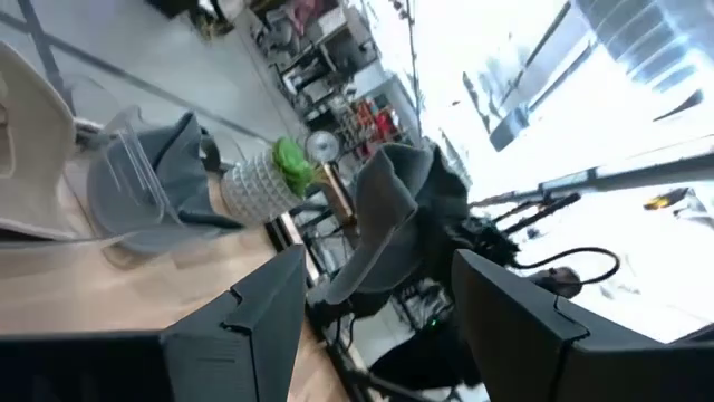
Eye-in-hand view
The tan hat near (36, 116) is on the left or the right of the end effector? left
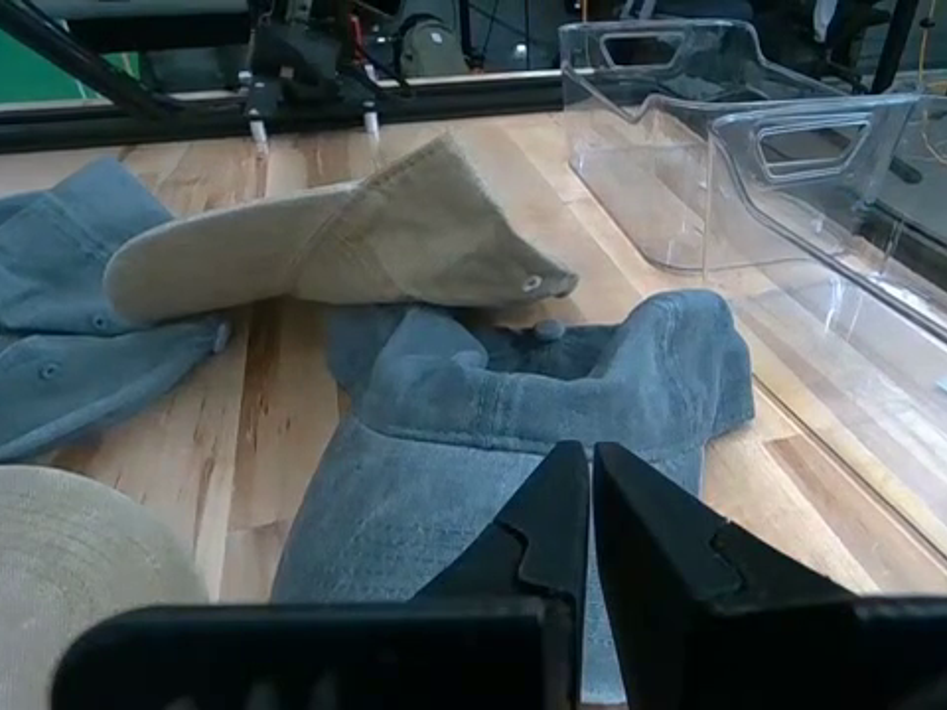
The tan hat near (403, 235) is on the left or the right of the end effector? left
